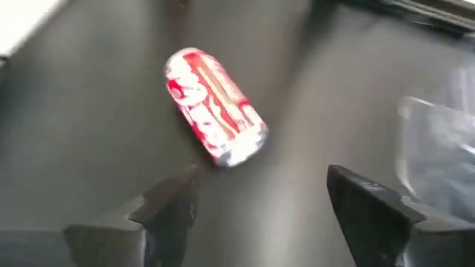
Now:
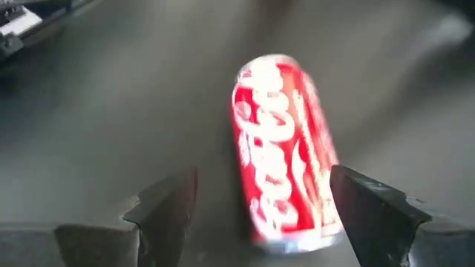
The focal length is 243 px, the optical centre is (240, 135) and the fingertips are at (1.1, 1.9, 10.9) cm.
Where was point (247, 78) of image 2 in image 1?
[170, 73]
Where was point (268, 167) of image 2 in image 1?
[201, 118]
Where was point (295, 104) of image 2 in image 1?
[202, 75]
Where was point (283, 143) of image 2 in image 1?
[203, 101]
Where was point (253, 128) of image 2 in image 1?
[185, 101]
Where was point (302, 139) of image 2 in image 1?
[213, 94]
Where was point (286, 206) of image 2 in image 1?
[219, 134]
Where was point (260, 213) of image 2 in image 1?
[209, 145]
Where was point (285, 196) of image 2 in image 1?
[217, 129]
